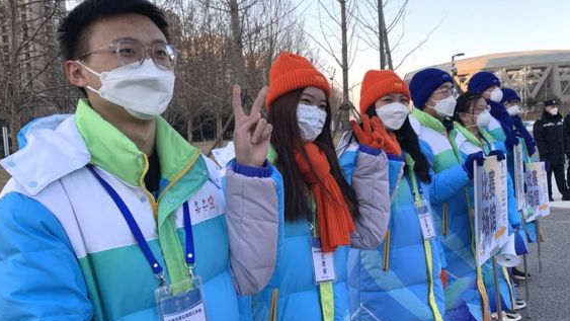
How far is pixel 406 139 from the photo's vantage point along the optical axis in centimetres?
300

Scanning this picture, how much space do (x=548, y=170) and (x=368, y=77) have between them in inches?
289

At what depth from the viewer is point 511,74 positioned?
2726 inches

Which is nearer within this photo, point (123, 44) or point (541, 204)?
point (123, 44)

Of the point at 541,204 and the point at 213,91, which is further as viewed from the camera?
the point at 213,91

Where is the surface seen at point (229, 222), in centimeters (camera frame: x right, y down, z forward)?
(-19, 21, 156)

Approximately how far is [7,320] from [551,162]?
9580 millimetres

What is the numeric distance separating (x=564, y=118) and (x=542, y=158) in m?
1.44

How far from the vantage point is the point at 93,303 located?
1155 millimetres

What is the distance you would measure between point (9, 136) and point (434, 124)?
448 cm

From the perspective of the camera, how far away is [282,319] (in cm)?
190

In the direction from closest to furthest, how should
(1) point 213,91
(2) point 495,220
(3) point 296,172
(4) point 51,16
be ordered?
1. (3) point 296,172
2. (2) point 495,220
3. (4) point 51,16
4. (1) point 213,91

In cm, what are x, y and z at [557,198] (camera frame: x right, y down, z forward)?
(579, 82, 953)

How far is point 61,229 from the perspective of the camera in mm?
1131

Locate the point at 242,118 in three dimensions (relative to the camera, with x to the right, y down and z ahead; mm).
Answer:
(-145, -142, 1561)

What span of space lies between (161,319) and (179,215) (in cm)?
30

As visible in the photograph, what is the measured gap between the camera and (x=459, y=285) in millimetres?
3172

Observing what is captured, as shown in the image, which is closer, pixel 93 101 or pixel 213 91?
pixel 93 101

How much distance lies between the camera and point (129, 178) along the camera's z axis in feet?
4.18

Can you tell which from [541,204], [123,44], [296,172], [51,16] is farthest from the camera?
[541,204]

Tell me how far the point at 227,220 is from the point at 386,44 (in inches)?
369

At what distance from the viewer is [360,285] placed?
103 inches

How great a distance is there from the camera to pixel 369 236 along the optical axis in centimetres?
229
